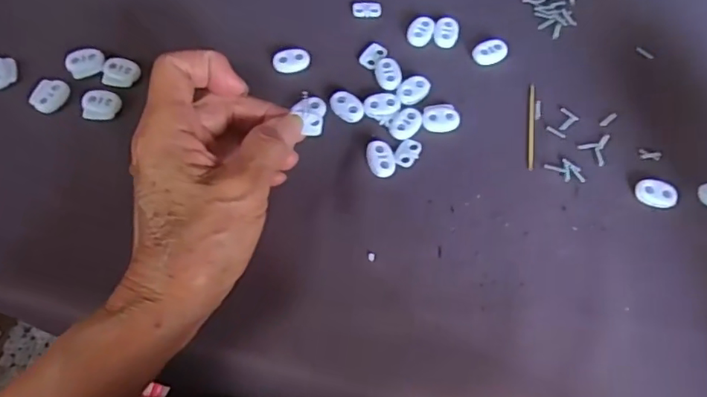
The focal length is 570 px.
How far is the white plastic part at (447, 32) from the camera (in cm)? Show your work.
Edges: (446, 17), (446, 48)
Actual span ≈ 2.1 cm
Span in pixels = 48 - 17 = 31 px
Depth = focal length × actual span / span in pixels = 570 × 2.1 / 31 = 38.6 cm
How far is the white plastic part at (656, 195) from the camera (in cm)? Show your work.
Edges: (634, 188), (678, 199)
Actual span ≈ 2.6 cm
Span in pixels = √((678 - 634)² + (199 - 188)²) = 45 px
Depth = focal length × actual span / span in pixels = 570 × 2.6 / 45 = 32.9 cm
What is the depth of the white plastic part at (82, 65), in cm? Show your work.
Edges: (64, 62), (104, 62)
Actual span ≈ 2.5 cm
Span in pixels = 104 - 64 = 40 px
Depth = focal length × actual span / span in pixels = 570 × 2.5 / 40 = 35.6 cm
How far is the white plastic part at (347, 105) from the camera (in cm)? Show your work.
Edges: (332, 95), (362, 118)
Actual span ≈ 2.3 cm
Span in pixels = √((362 - 332)² + (118 - 95)²) = 38 px
Depth = focal length × actual span / span in pixels = 570 × 2.3 / 38 = 34.5 cm
